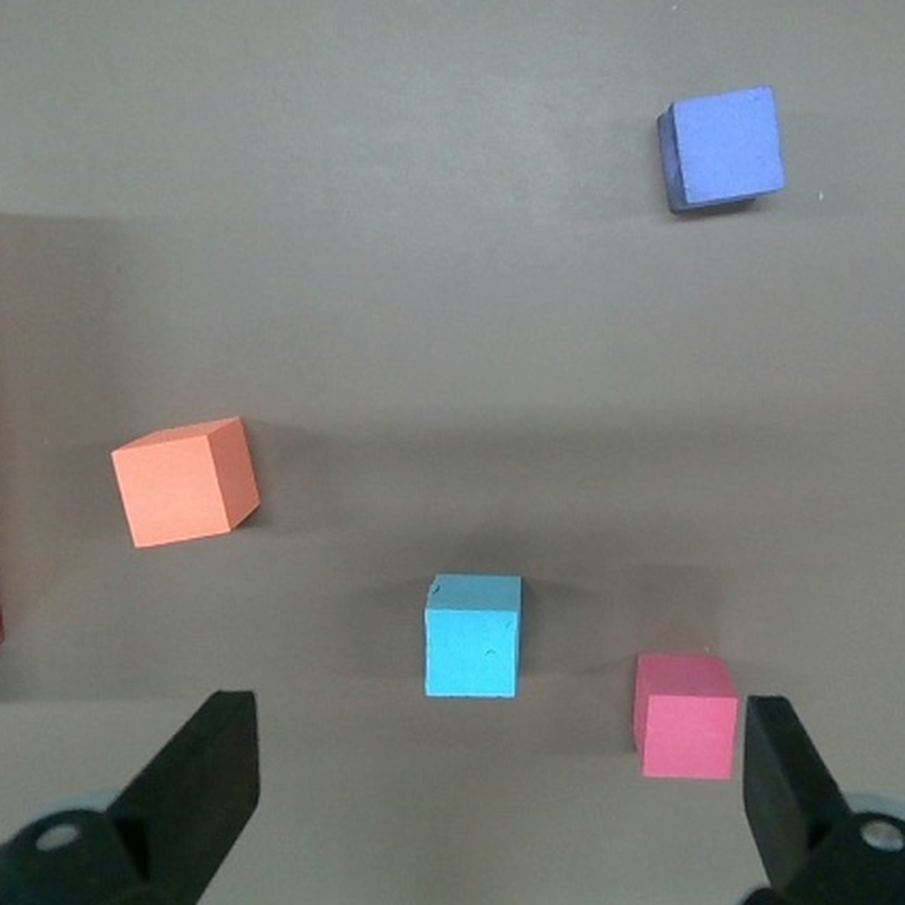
For the resting block at (472, 607), the width is 0.06 m.
In this image, the depth of the blue block at (718, 137) is roughly 0.47 m.
The true length of the resting block at (472, 607), not its pixel size, is 0.08 m.
The blue block at (718, 137) and the resting block at (472, 607) are 0.32 m apart.
Measured across, the blue block at (718, 137) comes to 0.07 m.
